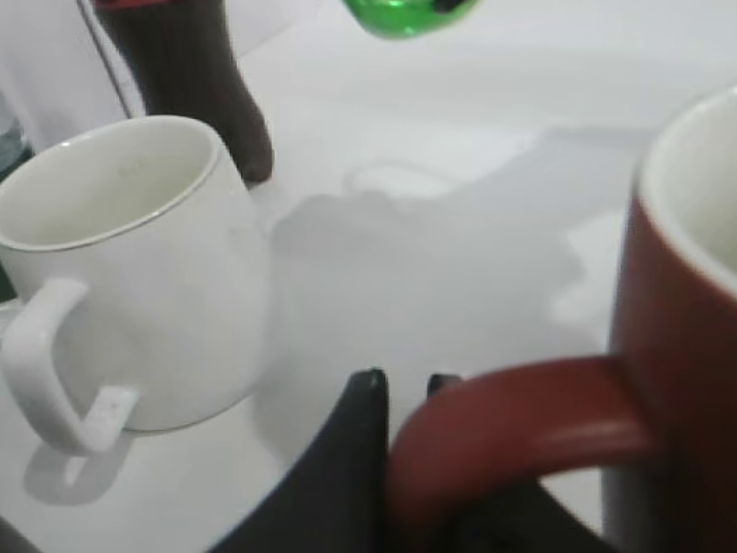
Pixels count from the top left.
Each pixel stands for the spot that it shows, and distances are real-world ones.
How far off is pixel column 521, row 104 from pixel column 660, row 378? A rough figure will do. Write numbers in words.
Thirty-seven centimetres.
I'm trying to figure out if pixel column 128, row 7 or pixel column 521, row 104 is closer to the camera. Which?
Pixel column 128, row 7.
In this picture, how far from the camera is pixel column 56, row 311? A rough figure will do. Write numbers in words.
Twenty-one centimetres.
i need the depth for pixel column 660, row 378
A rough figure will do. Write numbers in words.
Seven centimetres.
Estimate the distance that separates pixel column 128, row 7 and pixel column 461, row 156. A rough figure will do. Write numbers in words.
Eighteen centimetres.
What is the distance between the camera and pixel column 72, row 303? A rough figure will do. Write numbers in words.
Twenty-two centimetres.
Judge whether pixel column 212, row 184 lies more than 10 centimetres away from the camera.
Yes.
